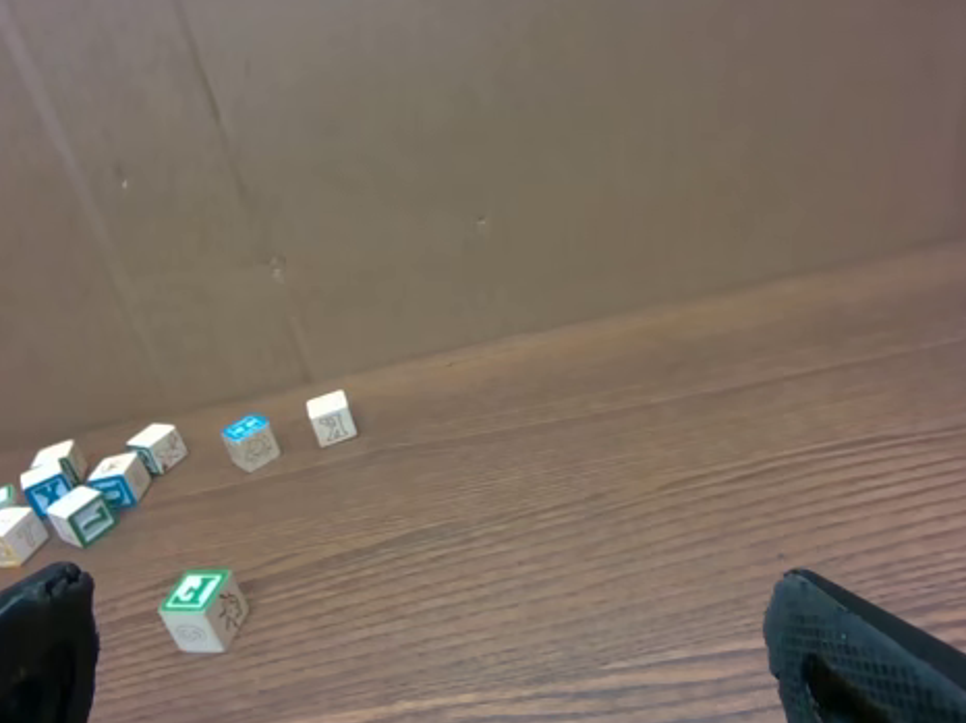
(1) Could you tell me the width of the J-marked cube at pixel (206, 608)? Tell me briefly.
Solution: 1.8 inches wide.
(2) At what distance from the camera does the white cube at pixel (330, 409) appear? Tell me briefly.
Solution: 20.3 inches from the camera.
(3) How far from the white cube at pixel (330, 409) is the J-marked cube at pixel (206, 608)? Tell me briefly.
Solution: Estimated: 7.7 inches.
